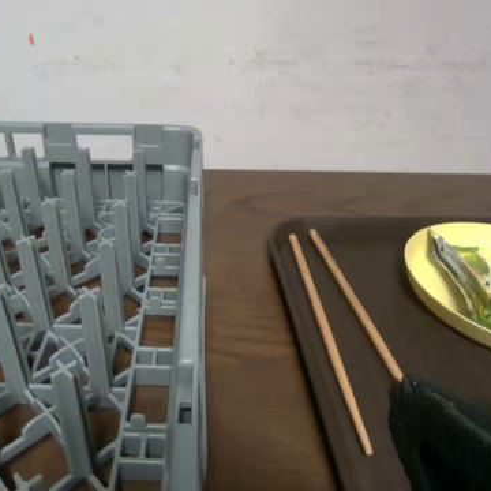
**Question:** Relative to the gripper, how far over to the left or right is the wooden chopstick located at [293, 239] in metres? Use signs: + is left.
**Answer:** -0.110

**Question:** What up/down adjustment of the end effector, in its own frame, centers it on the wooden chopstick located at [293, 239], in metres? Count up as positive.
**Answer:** -0.117

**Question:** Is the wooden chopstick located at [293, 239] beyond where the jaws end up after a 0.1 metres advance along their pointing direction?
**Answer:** yes

